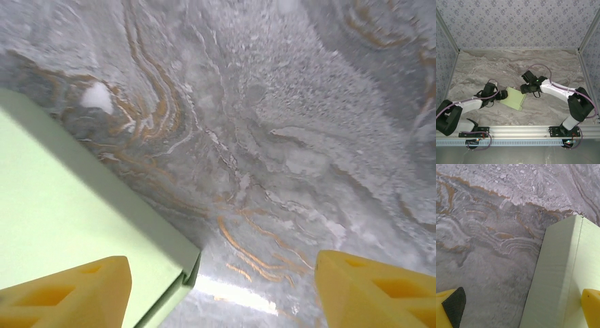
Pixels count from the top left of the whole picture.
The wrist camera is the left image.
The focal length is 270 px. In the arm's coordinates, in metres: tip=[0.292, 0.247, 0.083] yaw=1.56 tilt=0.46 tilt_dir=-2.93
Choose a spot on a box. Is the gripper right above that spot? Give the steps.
Box: pixel (61, 205)
Going straight down, the gripper lands at: (233, 223)
Offset right in the image ≈ -0.081 m
Offset up in the image ≈ 0.016 m
Image right, in the arm's axes = (cos(yaw), sin(yaw)) = (cos(1.56), sin(1.56)) = (0.011, 1.000)
Image up, in the arm's axes = (-sin(yaw), cos(yaw)) = (-1.000, 0.011)
Move = offset right * image right + offset up * image up = -0.081 * (0.011, 1.000) + 0.016 * (-1.000, 0.011) = (-0.017, -0.081) m
Goal = tip + move = (0.292, 0.247) + (-0.017, -0.081) = (0.275, 0.166) m
Distance to move = sqrt((-0.017)^2 + (-0.081)^2) = 0.083 m
Lined up (within 0.02 m)? 0.083 >= 0.02, so no
